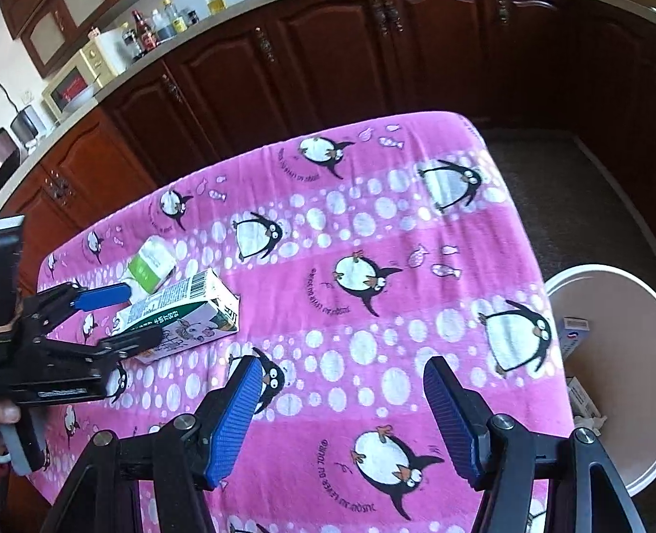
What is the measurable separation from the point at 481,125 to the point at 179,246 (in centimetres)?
122.9

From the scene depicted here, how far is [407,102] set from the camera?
1009 millimetres

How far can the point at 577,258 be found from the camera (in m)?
0.703

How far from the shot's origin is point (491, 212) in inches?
8.68

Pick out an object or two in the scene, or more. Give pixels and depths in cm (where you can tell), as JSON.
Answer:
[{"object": "round beige trash bin", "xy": [628, 379]}, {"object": "carton", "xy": [180, 315], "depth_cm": 21.2}]

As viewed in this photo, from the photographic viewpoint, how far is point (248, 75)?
92.4 centimetres

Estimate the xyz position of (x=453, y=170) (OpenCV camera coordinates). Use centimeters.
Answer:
(11.4, -8.9, 24.9)

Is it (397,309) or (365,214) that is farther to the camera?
(365,214)

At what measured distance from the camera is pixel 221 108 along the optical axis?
1027mm

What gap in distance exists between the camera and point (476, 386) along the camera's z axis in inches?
6.28

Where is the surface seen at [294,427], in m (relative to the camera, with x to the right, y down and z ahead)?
(-0.023, 0.108, 0.182)

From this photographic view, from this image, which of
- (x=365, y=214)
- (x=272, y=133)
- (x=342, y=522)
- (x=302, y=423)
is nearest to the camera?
(x=342, y=522)

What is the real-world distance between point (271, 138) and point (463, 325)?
1172 mm

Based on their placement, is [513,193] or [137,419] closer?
[137,419]

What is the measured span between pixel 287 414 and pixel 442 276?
14.9 cm

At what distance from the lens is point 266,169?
0.996 feet

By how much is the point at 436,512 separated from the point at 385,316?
0.455ft

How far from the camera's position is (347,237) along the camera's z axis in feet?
0.869
